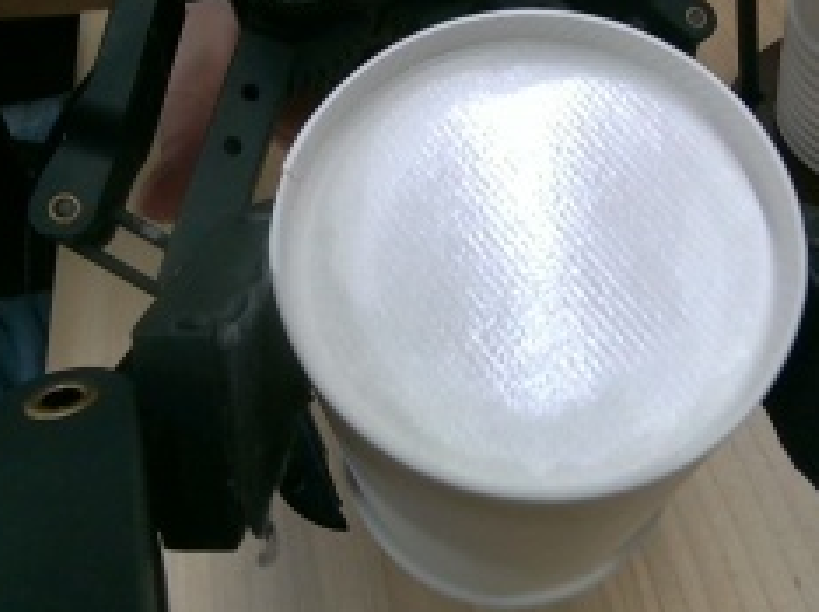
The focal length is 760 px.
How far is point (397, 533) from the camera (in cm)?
9.5
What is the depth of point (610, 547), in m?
0.09
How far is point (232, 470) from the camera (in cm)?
7.0
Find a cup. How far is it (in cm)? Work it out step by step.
Position in the image: (540, 236)
Edges: (315, 112), (708, 450)
Span in pixels = sqrt((708 - 315)^2 + (450 - 112)^2) = 518 px
Actual span: about 5.2 cm
Distance from the camera = focal length * actual span / span in pixels = 760 * 5.2 / 518 = 7.6 cm
